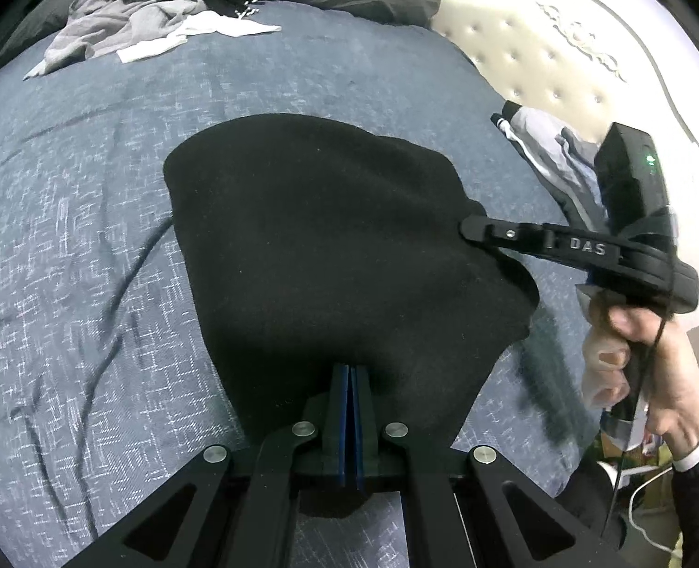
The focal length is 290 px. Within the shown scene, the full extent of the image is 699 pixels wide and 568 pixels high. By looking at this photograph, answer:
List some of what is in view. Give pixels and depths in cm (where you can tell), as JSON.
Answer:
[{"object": "black garment", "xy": [329, 240], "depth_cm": 13.3}, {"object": "tufted cream headboard", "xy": [556, 55]}, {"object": "blue bedspread", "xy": [92, 259]}]

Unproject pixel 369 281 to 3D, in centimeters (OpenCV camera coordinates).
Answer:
(0.9, -0.1, 13.2)

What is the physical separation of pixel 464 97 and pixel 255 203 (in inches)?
26.04

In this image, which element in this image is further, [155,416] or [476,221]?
[476,221]

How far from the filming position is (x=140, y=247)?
156 mm

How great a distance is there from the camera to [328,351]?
114mm

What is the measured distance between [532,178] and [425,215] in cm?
45.3

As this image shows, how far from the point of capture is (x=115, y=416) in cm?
11.1

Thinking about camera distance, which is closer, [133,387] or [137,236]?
[133,387]

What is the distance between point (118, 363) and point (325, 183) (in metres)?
0.158

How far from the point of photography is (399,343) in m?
0.126

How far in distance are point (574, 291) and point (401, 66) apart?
0.547m

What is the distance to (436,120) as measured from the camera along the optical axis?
1.317 feet

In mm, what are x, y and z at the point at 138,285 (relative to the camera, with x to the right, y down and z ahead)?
(-135, -1, 149)

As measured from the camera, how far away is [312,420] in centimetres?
7.8

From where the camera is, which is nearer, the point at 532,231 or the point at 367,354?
the point at 367,354

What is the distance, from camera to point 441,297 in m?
0.145

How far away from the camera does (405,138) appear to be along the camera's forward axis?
1.093ft
